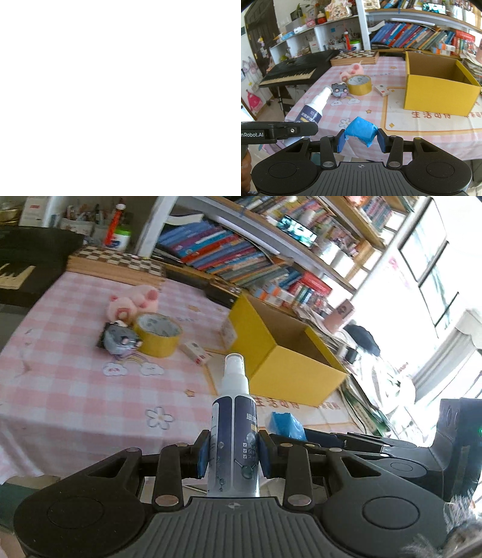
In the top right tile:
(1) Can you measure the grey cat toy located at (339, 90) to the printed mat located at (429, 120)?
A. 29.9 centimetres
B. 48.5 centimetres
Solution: A
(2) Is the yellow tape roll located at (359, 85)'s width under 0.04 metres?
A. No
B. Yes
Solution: A
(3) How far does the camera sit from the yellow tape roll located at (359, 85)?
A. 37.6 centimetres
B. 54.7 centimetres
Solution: A
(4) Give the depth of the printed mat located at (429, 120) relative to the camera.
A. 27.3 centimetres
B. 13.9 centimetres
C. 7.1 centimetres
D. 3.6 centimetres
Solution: A
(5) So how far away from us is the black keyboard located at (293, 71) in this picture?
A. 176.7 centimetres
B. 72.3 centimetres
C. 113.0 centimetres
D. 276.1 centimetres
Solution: B
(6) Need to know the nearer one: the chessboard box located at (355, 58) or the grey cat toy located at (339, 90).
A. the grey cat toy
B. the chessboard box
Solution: A
